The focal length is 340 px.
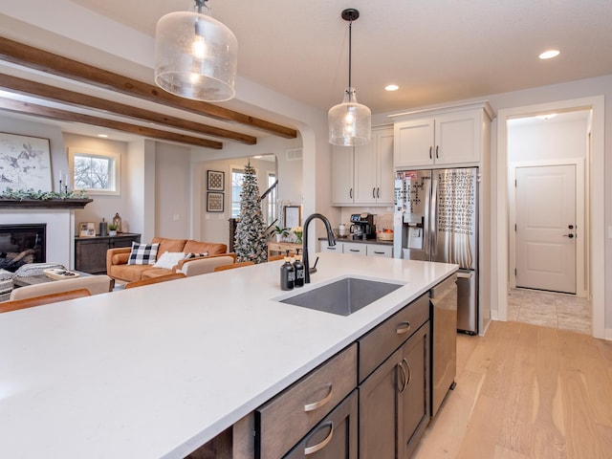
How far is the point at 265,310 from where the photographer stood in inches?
54.5

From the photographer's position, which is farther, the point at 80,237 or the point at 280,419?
the point at 80,237

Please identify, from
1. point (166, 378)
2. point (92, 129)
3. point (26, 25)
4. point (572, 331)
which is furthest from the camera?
point (92, 129)

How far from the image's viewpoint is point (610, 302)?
11.6 ft

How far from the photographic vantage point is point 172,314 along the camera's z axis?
4.37 ft

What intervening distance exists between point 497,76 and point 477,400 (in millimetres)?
3078

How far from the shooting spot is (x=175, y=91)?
1761 millimetres

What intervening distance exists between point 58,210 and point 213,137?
284 cm

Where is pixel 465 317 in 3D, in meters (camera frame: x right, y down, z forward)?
(1.71, 0.95, 3.66)

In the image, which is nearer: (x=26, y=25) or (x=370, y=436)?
(x=370, y=436)

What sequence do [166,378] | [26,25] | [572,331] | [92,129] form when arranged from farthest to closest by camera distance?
[92,129]
[572,331]
[26,25]
[166,378]

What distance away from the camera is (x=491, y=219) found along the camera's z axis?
4086 mm

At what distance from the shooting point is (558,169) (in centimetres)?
537

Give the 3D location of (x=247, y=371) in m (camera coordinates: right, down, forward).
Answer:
(-0.15, 0.36, 0.86)

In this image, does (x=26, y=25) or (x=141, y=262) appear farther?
(x=141, y=262)

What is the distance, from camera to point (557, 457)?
6.08 feet

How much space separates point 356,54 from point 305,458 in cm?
310

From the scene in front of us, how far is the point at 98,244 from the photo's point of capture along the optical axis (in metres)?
6.35

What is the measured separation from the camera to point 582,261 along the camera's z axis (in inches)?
205

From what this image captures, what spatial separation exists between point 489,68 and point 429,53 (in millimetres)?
754

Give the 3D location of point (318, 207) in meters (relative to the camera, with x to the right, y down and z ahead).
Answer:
(0.18, -0.30, 4.79)

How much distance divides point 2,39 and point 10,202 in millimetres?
3333

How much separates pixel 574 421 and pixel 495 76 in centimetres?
310
